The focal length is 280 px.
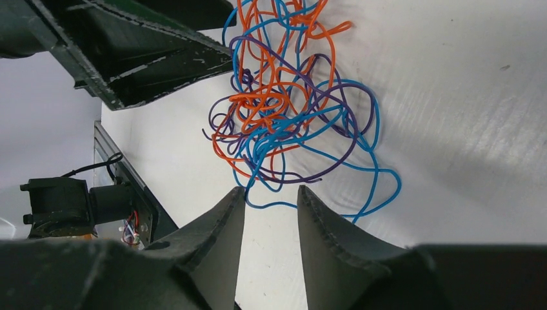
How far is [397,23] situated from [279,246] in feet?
0.596

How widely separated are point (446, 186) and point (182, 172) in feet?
0.961

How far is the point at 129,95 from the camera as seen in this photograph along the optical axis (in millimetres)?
180

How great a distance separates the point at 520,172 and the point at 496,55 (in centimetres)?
5.4

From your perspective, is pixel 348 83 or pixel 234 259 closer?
pixel 234 259

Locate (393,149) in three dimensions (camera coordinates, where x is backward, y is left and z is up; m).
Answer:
(-0.161, -0.072, 0.003)

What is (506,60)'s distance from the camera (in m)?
0.122

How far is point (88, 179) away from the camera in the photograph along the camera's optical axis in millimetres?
738

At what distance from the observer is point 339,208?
7.48 inches

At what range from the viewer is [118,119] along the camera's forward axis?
0.539m

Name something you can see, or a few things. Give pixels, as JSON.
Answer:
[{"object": "knot", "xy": [264, 103]}]

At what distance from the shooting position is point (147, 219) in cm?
43.4

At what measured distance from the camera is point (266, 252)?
0.247m

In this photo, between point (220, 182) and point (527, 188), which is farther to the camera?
point (220, 182)

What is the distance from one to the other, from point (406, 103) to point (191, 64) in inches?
5.23

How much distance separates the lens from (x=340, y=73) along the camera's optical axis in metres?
0.183

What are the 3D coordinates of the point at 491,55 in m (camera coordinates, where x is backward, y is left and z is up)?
(-0.126, -0.102, 0.046)

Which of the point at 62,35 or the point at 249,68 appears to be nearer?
the point at 62,35
